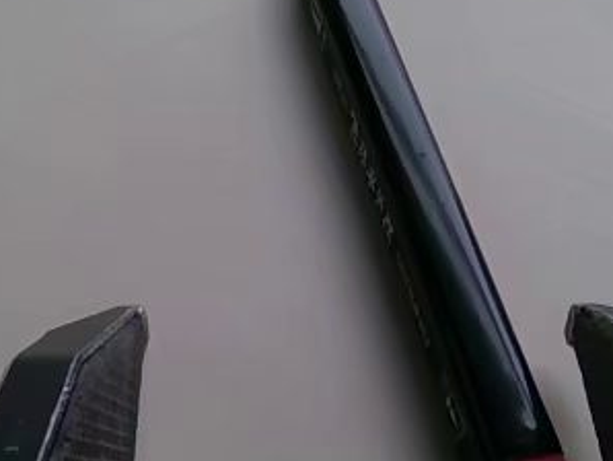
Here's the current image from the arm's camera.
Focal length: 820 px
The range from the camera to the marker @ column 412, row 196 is 4.4 inches.
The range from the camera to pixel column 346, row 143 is 5.1 inches.
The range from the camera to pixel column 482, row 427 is 3.9 inches.
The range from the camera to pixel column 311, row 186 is 4.9 inches.
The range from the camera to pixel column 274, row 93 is 5.2 inches.
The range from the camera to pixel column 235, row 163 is 4.8 inches.
